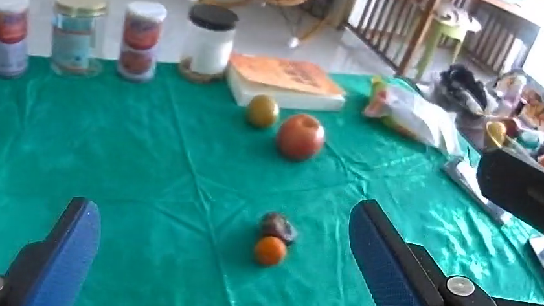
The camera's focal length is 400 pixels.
Operator: For a 3.8 inches opening, is the red apple near <300, 135> narrow enough?
A: No B: Yes
Robot: B
Operator: The white-filled jar near <210, 24> — how wide is it in reality?
A: 6 inches B: 3 inches
Robot: B
Operator: What's the real length of the white-filled jar near <210, 24>, longest dimension?
A: 3 inches B: 10 inches C: 5 inches
Robot: C
Operator: Which is farther from the spot the photo was taken from, the white-filled jar near <210, 24> or the red apple near <300, 135>?
A: the white-filled jar B: the red apple
Robot: A
Operator: How far is the dark wrinkled fruit near <275, 223> from me, looking through this camera?
A: 25 inches B: 57 inches C: 38 inches D: 16 inches
Robot: D
